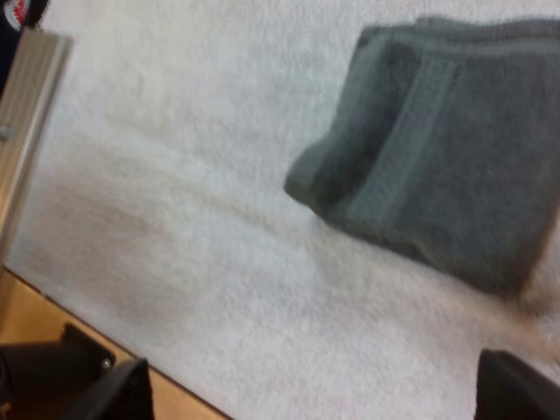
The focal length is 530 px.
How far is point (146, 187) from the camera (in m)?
0.533
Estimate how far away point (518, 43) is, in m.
0.348
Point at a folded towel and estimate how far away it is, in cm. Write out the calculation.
Pixel: (437, 149)
Edges: (398, 252), (495, 24)
Size in the image = √((495 − 398)² + (252 − 24)²) = 248 px
Physical size ≈ 16.6 cm
Distance = focal length × physical size / size in the image = 530 × 16.6 / 248 = 35.5 cm
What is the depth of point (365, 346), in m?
0.396
